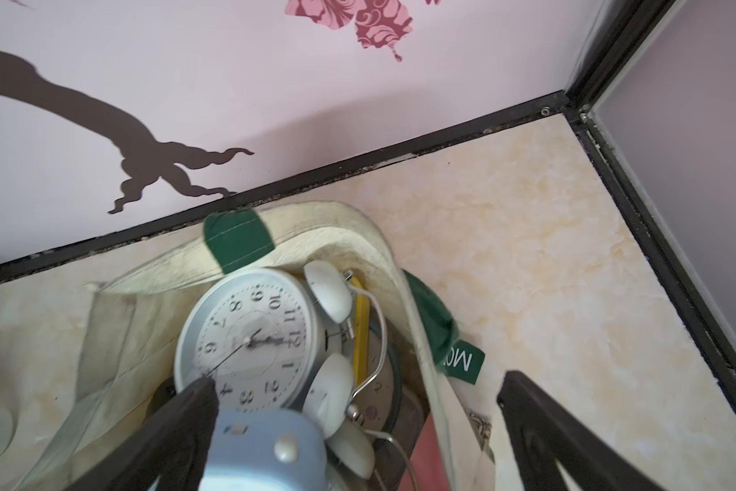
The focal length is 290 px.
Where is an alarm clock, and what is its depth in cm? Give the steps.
Location: (260, 337)
Edges: (189, 315), (320, 365)
Apparent size = sqrt((320 - 189)^2 + (365 - 315)^2) = 140 px
True size ≈ 10.5 cm
Depth = focal length * true size / apparent size = 290 * 10.5 / 140 = 21.8 cm
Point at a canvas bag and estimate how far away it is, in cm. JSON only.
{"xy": [140, 310], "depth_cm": 21.1}
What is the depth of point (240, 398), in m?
0.196
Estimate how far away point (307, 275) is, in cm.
21.9
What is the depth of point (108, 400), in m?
0.210
